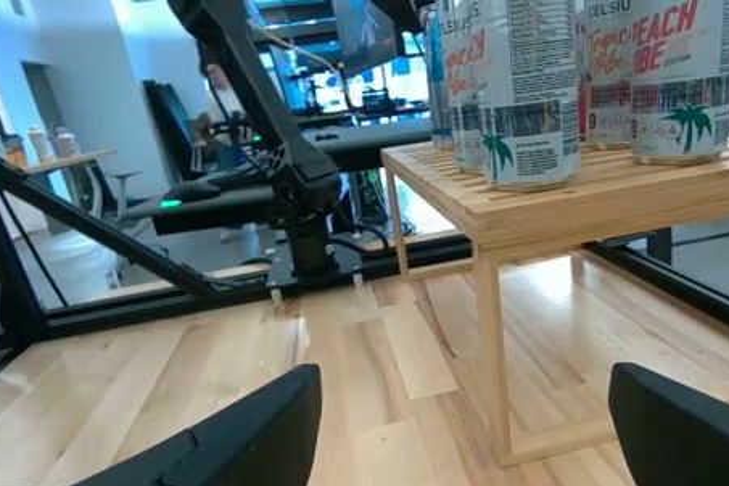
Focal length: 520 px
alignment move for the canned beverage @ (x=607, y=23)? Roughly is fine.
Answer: Right by 122 mm and up by 106 mm.
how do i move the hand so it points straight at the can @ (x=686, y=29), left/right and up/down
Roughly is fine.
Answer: Right by 135 mm and up by 91 mm.
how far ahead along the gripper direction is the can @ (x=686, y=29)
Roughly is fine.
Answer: 221 mm.
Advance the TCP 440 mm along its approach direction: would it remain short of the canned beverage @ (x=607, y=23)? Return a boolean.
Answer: False
